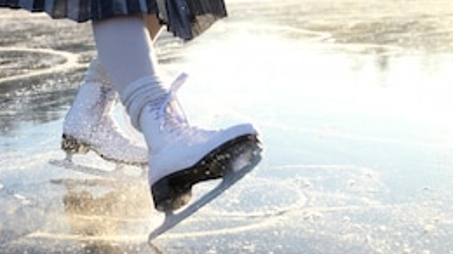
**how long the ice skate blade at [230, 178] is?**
0.9 ft

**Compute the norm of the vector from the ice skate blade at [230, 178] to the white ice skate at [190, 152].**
0.3 ft

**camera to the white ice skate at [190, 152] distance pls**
6.6 ft

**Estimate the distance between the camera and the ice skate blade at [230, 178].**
6.7 ft

